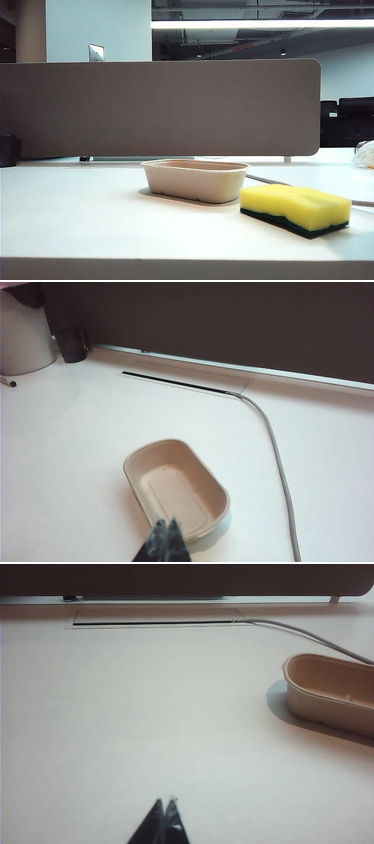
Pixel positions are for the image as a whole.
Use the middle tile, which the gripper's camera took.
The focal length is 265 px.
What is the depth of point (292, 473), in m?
0.445
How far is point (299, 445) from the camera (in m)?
0.497
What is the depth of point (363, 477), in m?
0.428
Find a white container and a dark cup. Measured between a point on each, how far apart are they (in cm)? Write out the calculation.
White container: pixel (23, 337), depth ≈ 79.2 cm
Dark cup: pixel (72, 344), depth ≈ 85.6 cm
Offset across the image ≈ 11.6 cm
Depth offset = 85.6 − 79.2 = 6.4 cm
Distance = √(offset across the image² + depth offset²) = √(11.6² + 6.4²) = 13.2 cm
